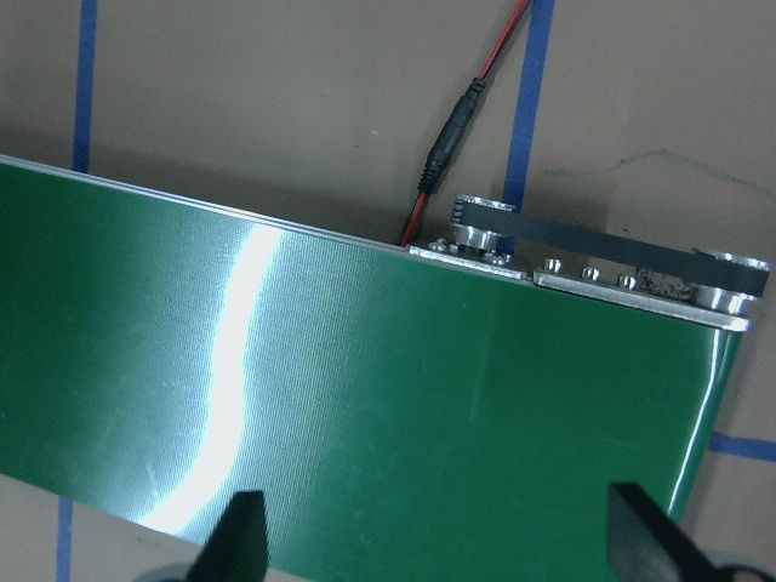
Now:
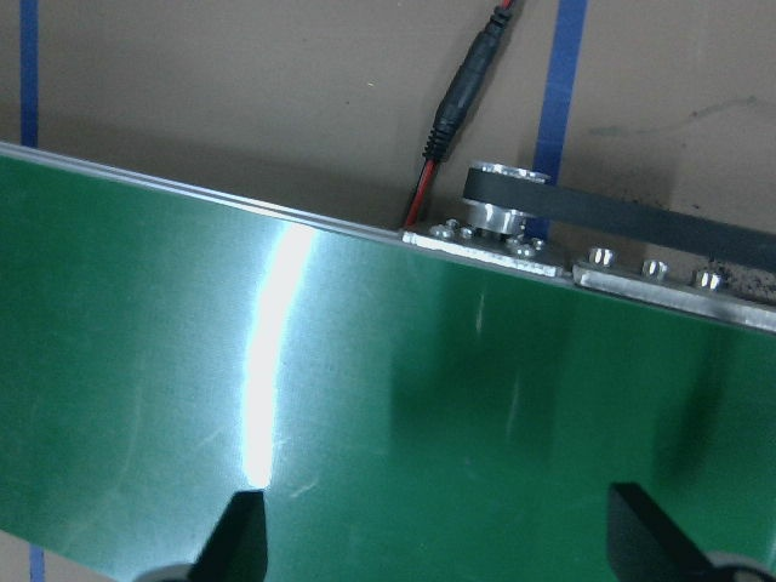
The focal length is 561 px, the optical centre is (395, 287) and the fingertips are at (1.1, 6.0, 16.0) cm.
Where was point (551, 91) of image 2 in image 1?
[515, 141]
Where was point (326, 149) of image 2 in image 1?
[338, 181]
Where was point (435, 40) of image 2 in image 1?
[427, 100]
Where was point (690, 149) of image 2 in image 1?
[619, 187]
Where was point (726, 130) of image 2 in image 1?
[646, 173]
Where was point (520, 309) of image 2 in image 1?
[494, 303]
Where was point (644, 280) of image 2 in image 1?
[583, 281]
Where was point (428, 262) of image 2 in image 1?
[427, 268]
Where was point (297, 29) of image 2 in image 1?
[316, 87]
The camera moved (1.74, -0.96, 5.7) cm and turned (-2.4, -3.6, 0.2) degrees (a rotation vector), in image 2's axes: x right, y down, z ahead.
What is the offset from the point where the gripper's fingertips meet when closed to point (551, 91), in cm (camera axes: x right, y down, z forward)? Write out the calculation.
Match in image 1: (515, 141)
Lens distortion: small
Corrected for the turn = (515, 141) rotated by (2.4, 3.6, -0.2) degrees = (554, 113)
Shift in y = 113 - 91 = 22 px
Pixels from centre = 113 - 287 = -174 px
Depth = (focal length × move down - pixels from centre × move ahead) / shift = (561 × (-0.96) - (-174) × 5.7) / 22 = (-538.56 - (-991.8)) / 22 = 453.24 / 22 = 20.6 cm
Right of the camera = (x - centre x) × depth / focal length = (551 - 395) × 20.6 / 561 = 5.7 cm
Down from the camera = (y - centre y) × depth / focal length = (91 - 287) × 20.6 / 561 = -7.2 cm
From the fingertips = (right, down, depth) - fingertips = (5.7, -7.2, 20.6) - (1.1, 6.0, 16.0) = (4.6, -13.2, 4.6) cm
Is that point where the fingertips would close? no
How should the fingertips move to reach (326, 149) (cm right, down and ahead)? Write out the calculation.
Match in image 1: (338, 181)
Lens distortion: small
Corrected for the turn = (338, 181) rotated by (2.4, 3.6, -0.2) degrees = (373, 157)
Shift in x = 373 - 326 = 47 px
Pixels from centre = 373 - 395 = -22 px
Depth = (focal length × move right - pixels from centre × move ahead) / shift = (561 × 1.74 - (-22) × 5.7) / 47 = (976.14 - (-125.4)) / 47 = 1101.54 / 47 = 23.4 cm
Right of the camera = (x - centre x) × depth / focal length = (326 - 395) × 23.4 / 561 = -2.9 cm
Down from the camera = (y - centre y) × depth / focal length = (149 - 287) × 23.4 / 561 = -5.8 cm
From the fingertips = (right, down, depth) - fingertips = (-2.9, -5.8, 23.4) - (1.1, 6.0, 16.0) = (-4.0, -11.8, 7.4) cm
Is that point where the fingertips would close? no
